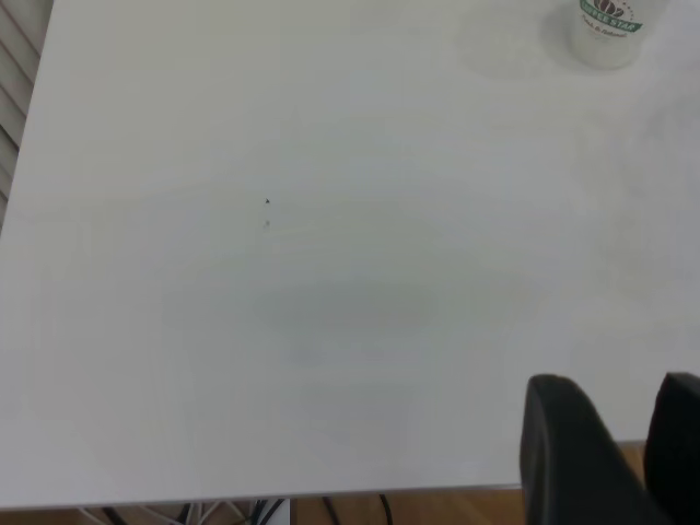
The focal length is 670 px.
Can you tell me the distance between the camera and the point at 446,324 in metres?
0.511

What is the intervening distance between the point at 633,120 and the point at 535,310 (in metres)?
0.203

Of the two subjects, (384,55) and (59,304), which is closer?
(59,304)

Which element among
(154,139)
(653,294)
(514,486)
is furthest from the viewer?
(154,139)

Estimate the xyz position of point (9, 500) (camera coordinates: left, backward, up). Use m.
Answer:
(0.240, -0.466, -0.159)

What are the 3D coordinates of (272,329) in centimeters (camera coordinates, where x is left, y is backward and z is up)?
(6.5, -51.3, -4.6)

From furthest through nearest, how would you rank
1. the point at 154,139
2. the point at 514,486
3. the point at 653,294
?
1. the point at 154,139
2. the point at 653,294
3. the point at 514,486

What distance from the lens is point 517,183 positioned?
0.562 metres

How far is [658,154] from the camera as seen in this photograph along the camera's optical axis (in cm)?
56.9

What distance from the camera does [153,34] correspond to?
644 millimetres

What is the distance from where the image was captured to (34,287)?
0.535 meters

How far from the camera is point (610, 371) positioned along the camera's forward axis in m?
0.492

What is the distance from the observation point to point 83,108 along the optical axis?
1.999 feet

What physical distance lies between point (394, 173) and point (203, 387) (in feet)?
0.771

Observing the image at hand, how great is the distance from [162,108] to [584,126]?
1.224 feet

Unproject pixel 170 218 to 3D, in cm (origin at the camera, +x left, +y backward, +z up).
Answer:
(15.6, -55.8, 4.4)

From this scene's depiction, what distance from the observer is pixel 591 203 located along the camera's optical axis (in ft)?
1.808

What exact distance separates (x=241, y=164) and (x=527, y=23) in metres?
0.302

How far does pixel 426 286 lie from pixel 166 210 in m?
0.225

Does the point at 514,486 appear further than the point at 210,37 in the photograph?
No

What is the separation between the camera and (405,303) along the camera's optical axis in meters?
0.519

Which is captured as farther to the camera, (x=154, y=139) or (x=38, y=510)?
(x=154, y=139)

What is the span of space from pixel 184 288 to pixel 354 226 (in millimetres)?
145
